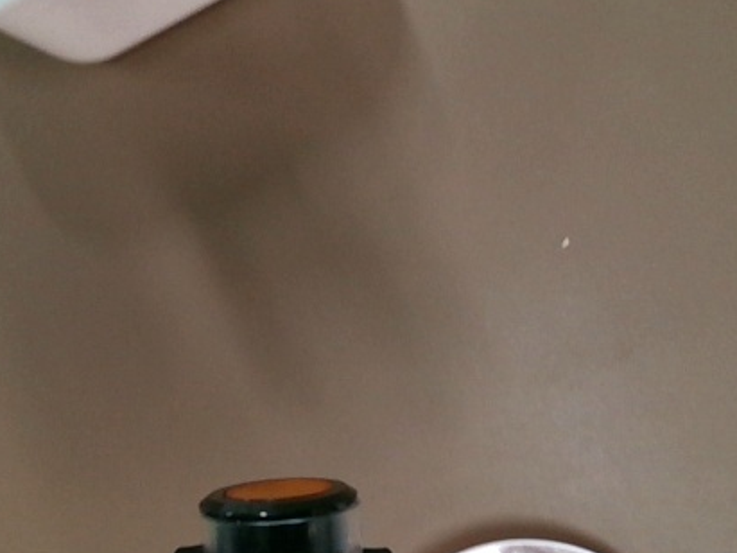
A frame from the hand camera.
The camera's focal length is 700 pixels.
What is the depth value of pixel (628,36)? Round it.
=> ~41 centimetres.
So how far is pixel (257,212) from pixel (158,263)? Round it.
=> ~7 centimetres.
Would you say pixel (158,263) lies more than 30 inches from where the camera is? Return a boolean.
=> False
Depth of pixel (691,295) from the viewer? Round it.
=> ~40 centimetres.
